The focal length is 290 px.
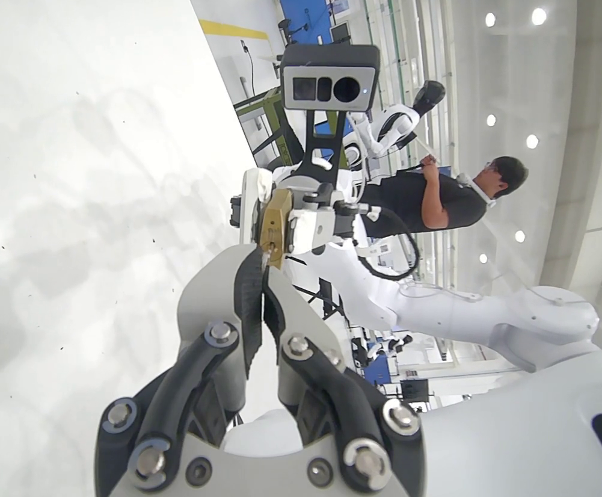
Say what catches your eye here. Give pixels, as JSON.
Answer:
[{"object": "key", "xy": [266, 258]}]

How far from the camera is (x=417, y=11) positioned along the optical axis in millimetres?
4932

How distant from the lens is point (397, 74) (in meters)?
5.409

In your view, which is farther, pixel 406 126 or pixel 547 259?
pixel 547 259

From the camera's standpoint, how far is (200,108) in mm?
446

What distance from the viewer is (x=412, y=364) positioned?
16.840 feet

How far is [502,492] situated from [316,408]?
34.3 centimetres

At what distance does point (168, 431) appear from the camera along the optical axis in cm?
5.8

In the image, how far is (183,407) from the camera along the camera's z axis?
0.214ft

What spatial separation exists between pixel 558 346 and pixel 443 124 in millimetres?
5981

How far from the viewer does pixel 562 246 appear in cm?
497.5

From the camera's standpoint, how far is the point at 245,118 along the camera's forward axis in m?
1.912

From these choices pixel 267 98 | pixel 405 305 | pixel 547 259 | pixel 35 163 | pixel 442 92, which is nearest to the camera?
pixel 35 163

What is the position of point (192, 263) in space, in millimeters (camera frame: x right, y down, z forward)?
(-132, 18, 339)

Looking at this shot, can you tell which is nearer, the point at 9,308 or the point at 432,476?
the point at 9,308

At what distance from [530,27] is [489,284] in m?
4.115

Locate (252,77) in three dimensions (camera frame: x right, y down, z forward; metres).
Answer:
(-0.491, -1.722, 2.952)

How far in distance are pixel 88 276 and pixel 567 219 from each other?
637.3cm
